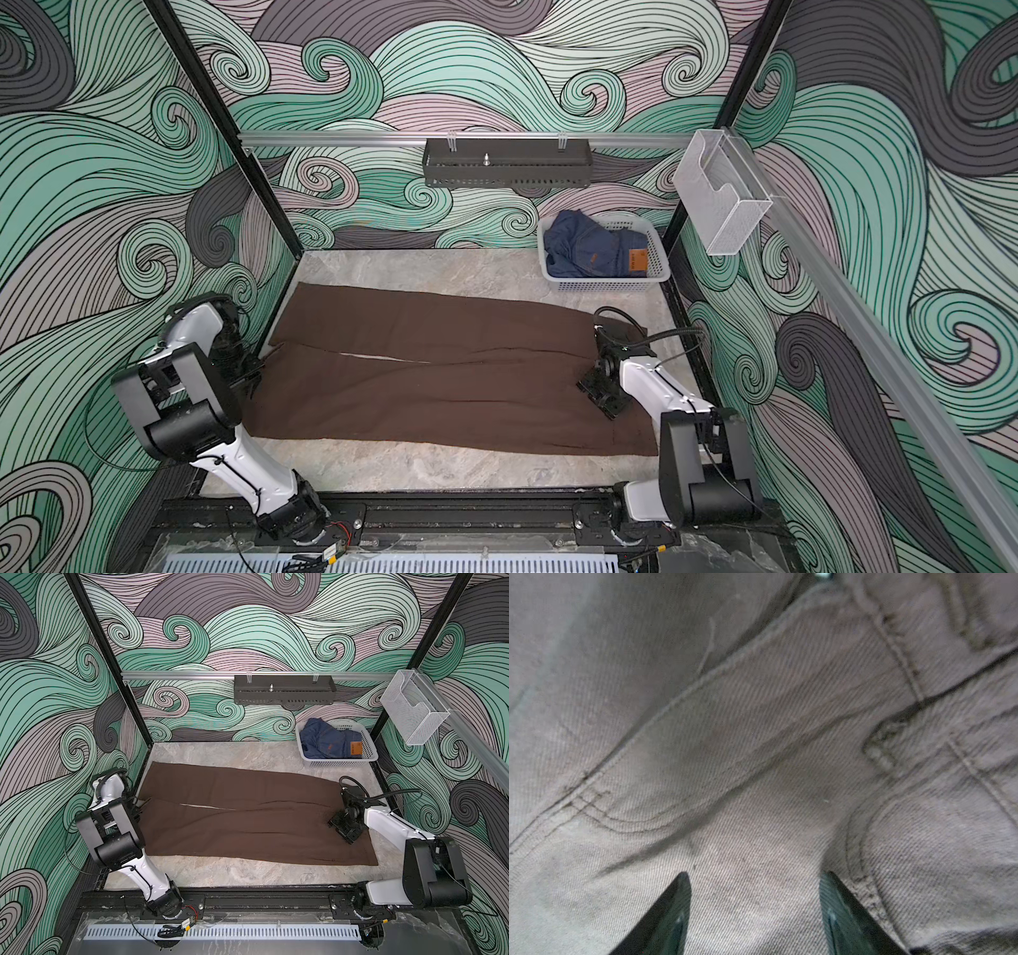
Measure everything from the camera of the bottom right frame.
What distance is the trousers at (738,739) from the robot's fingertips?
Around 60 mm.

